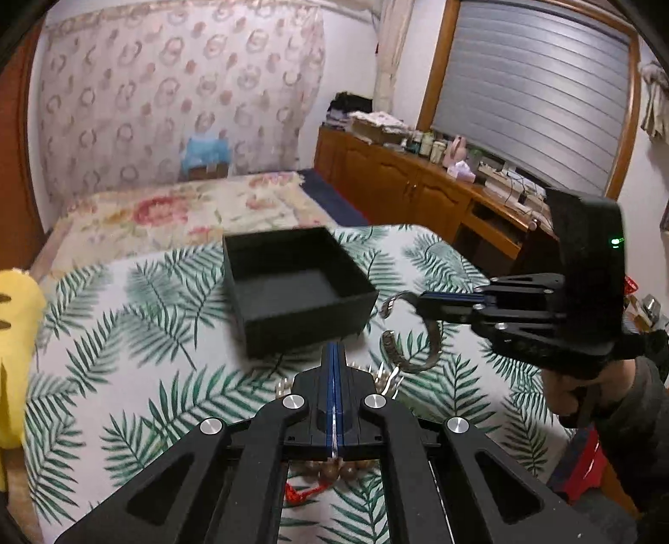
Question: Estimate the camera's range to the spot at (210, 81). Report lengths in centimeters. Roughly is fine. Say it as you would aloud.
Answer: One hundred forty centimetres.

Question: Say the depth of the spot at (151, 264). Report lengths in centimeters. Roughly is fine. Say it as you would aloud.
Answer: Twenty-nine centimetres.

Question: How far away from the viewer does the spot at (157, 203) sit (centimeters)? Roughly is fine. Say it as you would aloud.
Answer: Ninety-seven centimetres.

